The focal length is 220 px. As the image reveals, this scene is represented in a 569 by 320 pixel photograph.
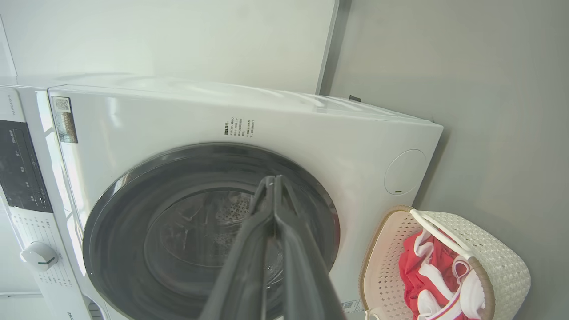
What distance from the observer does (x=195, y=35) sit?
2.743 ft

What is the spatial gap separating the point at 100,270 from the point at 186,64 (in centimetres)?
79.4

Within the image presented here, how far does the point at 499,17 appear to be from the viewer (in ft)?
1.303

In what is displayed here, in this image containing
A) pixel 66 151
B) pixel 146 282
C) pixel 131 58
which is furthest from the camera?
pixel 131 58

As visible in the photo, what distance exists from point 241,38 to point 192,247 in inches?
31.93

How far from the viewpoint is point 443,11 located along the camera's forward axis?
516mm

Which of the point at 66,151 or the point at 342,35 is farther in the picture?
the point at 342,35

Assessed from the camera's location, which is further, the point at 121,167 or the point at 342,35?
the point at 342,35

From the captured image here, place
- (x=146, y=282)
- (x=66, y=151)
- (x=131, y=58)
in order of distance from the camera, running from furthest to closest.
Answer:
1. (x=131, y=58)
2. (x=146, y=282)
3. (x=66, y=151)

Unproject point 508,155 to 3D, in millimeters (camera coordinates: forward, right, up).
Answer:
(383, 404, 40)

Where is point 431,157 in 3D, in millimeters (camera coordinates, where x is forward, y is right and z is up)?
(497, 336, 46)

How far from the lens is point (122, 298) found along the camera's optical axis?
1.408 feet

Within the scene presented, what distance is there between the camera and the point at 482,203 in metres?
0.423

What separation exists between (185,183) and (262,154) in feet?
0.483

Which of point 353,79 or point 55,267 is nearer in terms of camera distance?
point 55,267

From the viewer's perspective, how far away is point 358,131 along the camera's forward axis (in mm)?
427

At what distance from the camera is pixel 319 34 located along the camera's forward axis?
3.040ft

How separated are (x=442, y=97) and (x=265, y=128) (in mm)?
448

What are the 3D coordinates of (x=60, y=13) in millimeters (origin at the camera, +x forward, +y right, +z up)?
(709, -782, 571)

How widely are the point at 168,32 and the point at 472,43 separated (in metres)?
0.949

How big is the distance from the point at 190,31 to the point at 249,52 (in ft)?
0.760

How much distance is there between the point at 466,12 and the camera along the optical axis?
0.460 metres

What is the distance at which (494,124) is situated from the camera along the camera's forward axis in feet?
1.337
